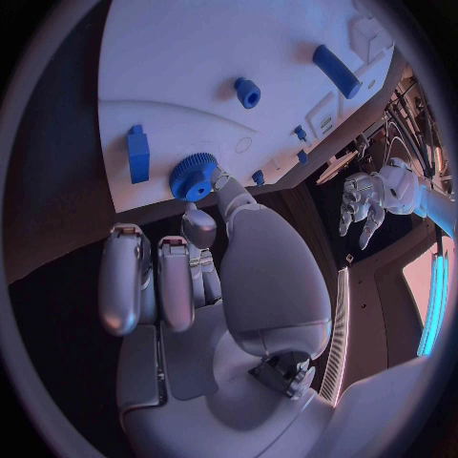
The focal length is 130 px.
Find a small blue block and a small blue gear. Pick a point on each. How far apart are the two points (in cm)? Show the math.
Small blue block: pixel (137, 142), depth: about 6.0 cm
Small blue gear: pixel (191, 180), depth: about 12.9 cm
Difference in the image plane: about 1.7 cm
Depth difference = 12.9 - 6.0 = 6.9 cm
Total distance = sqrt(difference in the image plane^2 + depth difference^2) = sqrt(1.7^2 + 6.9^2) = 7.1 cm
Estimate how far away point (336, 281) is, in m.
1.837
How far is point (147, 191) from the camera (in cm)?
12.9
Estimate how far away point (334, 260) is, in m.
2.102
